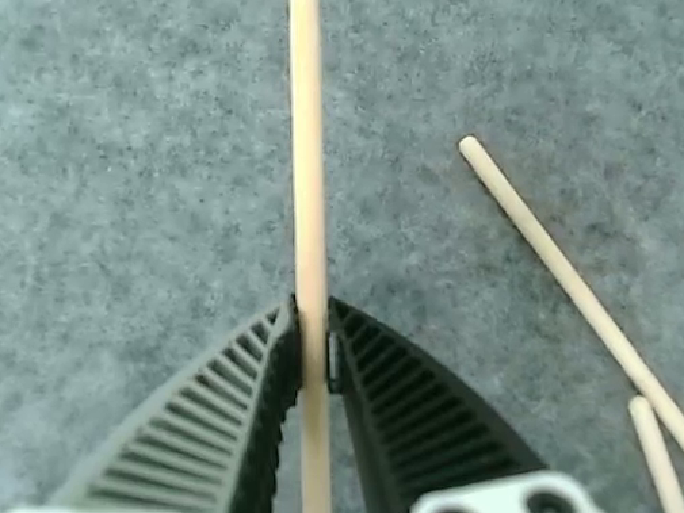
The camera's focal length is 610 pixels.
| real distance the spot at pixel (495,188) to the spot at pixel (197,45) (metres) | 0.096 |
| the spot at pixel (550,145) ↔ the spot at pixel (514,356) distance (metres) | 0.066 |
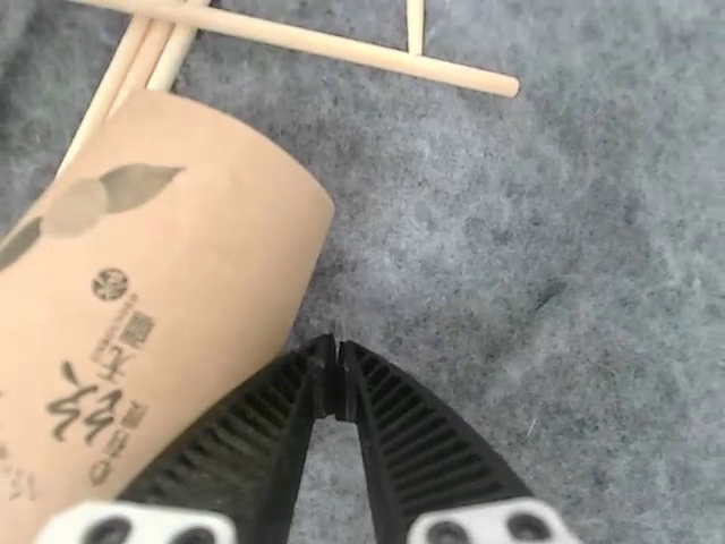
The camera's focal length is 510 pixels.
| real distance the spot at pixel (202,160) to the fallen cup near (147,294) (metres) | 0.027 |
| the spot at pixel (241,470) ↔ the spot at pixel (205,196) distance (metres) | 0.049 |
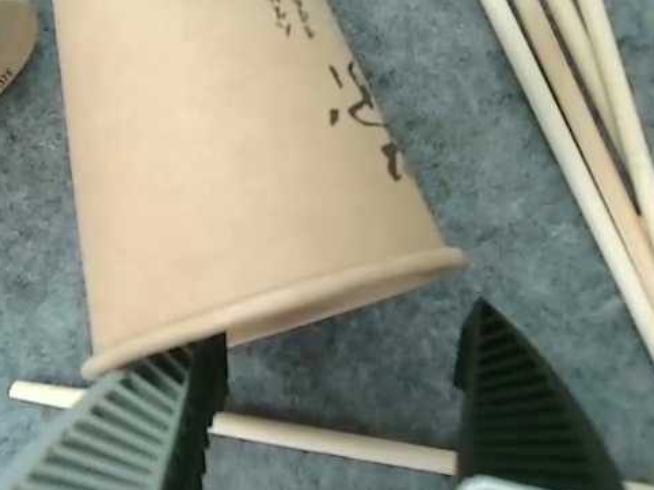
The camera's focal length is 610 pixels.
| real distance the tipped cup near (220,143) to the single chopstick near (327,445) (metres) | 0.095 |
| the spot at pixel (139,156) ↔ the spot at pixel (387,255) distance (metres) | 0.044 |
